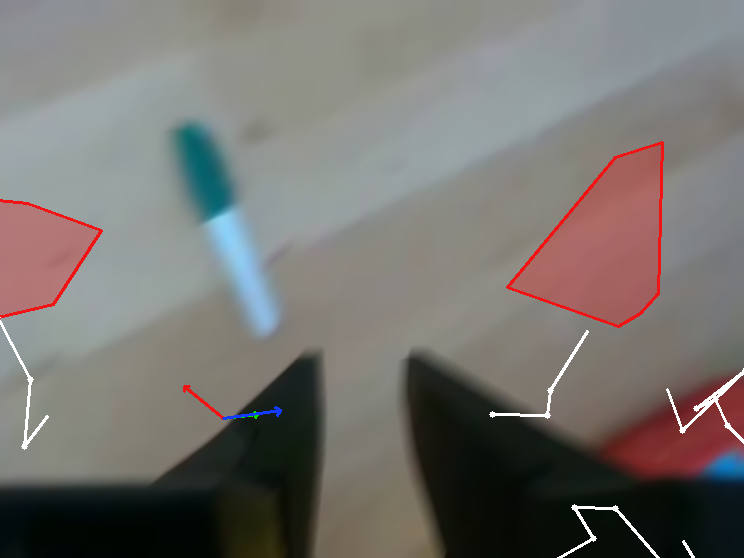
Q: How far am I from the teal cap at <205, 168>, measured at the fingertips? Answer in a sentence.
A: Distance is 136 millimetres.
